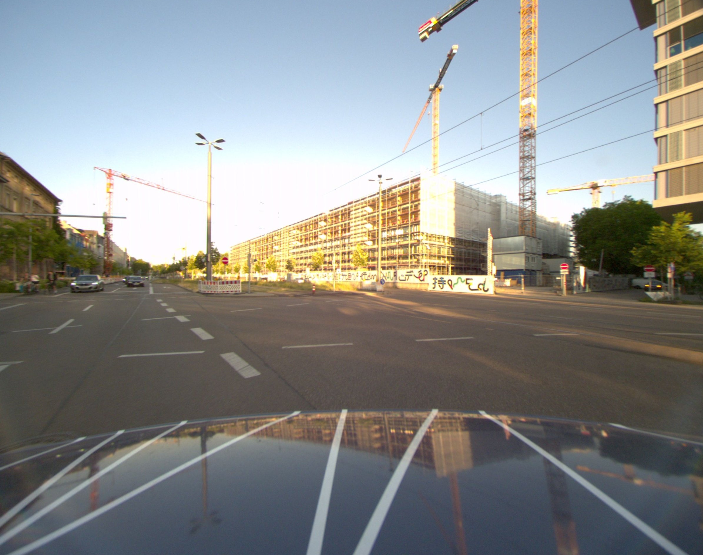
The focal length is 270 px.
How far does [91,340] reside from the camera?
6.59 metres

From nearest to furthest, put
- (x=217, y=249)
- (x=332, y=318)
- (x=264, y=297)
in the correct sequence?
(x=332, y=318)
(x=264, y=297)
(x=217, y=249)

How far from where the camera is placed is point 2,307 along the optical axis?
13.6 meters

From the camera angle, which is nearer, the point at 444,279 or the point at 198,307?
the point at 198,307

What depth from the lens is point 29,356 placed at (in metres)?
5.31

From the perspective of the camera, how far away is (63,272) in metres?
46.4

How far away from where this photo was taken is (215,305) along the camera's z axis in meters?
14.2

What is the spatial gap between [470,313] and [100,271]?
76429mm

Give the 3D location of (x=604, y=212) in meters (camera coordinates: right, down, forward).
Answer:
(64.05, -16.52, 69.28)

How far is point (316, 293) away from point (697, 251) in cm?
2866

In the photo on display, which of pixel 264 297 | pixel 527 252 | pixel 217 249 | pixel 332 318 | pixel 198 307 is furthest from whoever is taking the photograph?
pixel 527 252

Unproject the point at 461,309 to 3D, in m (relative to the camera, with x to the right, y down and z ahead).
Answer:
(5.48, 1.58, 13.57)

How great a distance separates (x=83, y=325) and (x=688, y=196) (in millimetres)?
40811

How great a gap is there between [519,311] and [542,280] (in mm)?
43497

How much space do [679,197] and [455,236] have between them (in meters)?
32.5

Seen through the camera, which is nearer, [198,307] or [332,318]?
[332,318]

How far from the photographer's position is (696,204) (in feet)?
78.0

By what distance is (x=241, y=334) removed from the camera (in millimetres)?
7251

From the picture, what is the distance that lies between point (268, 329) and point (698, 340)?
11.4m

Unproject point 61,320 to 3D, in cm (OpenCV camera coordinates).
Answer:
(-1064, 158, 956)

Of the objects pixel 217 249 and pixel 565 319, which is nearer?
pixel 565 319

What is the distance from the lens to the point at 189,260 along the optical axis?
4868 cm

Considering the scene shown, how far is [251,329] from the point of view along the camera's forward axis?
786cm
